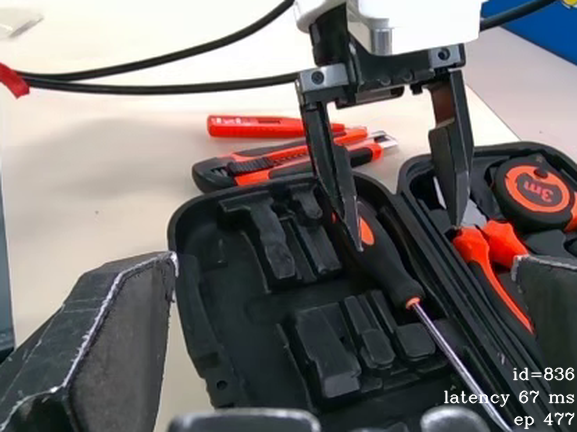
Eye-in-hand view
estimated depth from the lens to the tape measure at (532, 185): 359 mm
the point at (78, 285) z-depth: 75 mm
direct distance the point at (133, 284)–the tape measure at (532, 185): 336 mm
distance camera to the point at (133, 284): 79 mm
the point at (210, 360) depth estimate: 254 mm
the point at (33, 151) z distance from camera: 380 mm
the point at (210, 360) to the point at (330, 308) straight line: 70 mm
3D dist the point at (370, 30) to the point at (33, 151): 277 mm
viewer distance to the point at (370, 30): 186 mm
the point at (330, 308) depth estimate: 288 mm
